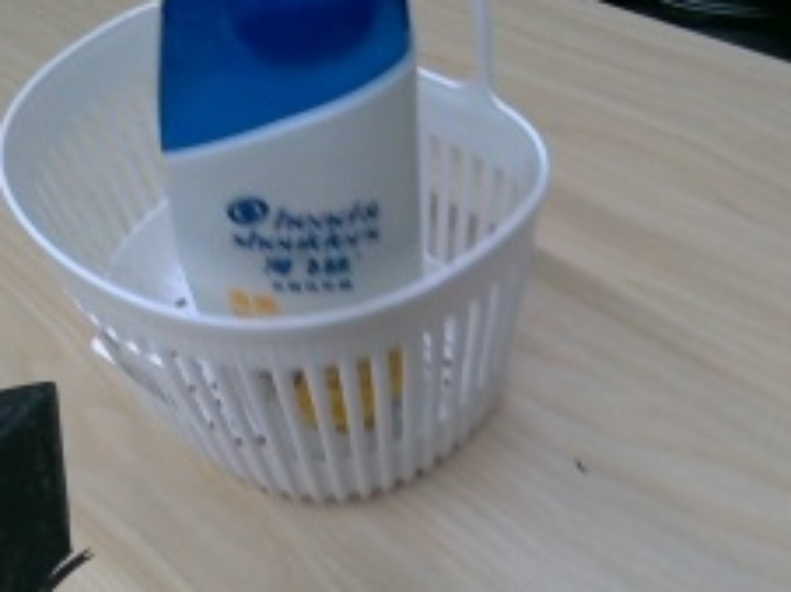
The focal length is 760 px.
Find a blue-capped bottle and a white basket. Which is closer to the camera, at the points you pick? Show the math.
Blue-capped bottle: pixel (285, 26), depth ≈ 14.5 cm
White basket: pixel (327, 401), depth ≈ 19.4 cm
Depths: 14.5 < 19.4
Closer: blue-capped bottle
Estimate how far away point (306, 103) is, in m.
0.15
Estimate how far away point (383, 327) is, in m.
0.18
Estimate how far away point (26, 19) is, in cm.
44.7
